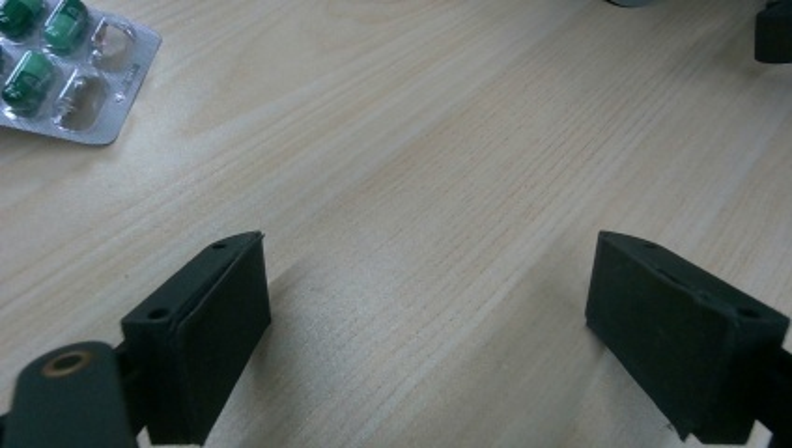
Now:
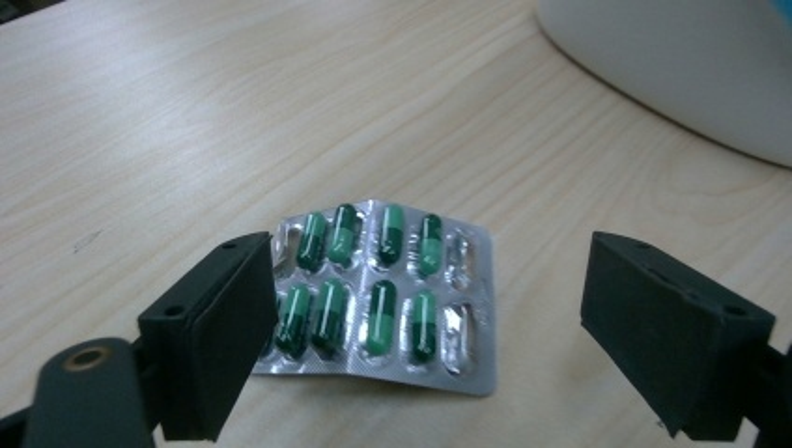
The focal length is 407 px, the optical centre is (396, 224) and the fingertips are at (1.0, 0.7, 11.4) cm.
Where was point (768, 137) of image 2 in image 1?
out of view
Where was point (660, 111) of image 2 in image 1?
out of view
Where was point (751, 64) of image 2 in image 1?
out of view
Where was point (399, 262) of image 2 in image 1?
[33, 37]
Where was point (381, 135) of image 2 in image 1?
out of view
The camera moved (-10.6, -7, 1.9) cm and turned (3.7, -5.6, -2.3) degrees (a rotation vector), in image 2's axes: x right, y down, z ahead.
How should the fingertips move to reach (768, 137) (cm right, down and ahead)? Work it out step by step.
Same point in image 1: out of view, so can't triangulate
Depth ≈ 15.0 cm
Right of the camera ≈ 13.9 cm
Down from the camera ≈ -3.3 cm
From the fingertips = (right, down, depth) - fingertips = (13.9, -3.3, 15.0) - (1.0, 0.7, 11.4) = (12.9, -4.0, 3.6) cm
If I closed now, would that point be between the fingertips? no
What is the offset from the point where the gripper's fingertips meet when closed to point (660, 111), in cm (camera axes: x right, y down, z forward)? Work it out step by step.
Same point in image 1: out of view, so can't triangulate
Depth ≈ 17.3 cm
Right of the camera ≈ 11.4 cm
Down from the camera ≈ -4.9 cm
From the fingertips = (right, down, depth) - fingertips = (11.4, -4.9, 17.3) - (1.0, 0.7, 11.4) = (10.4, -5.6, 5.9) cm
If I closed now, would that point be between the fingertips? no
